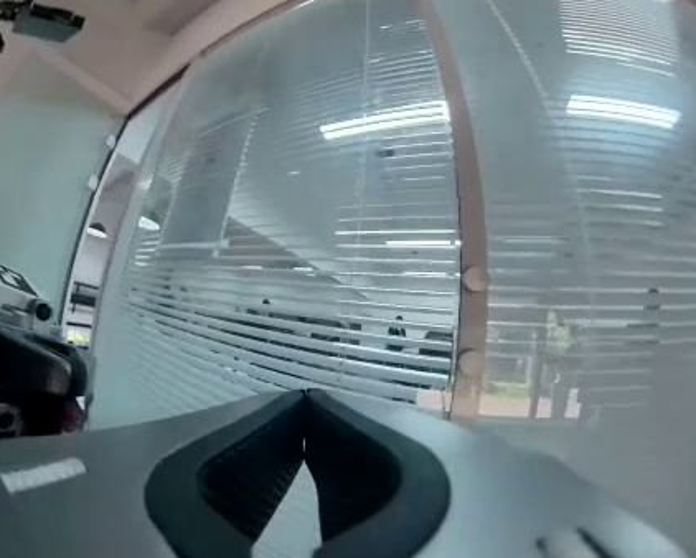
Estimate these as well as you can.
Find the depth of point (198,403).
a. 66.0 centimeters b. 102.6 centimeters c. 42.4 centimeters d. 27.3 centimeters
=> c
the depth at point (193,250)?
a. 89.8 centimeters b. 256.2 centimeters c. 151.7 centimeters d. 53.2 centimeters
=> d
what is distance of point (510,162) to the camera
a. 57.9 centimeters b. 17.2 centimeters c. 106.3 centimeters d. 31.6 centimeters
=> d
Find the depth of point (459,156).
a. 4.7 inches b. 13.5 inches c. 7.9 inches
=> b
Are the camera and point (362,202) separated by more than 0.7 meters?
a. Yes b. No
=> b
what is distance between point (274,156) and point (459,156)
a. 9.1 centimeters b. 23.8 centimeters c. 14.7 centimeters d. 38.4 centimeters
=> d
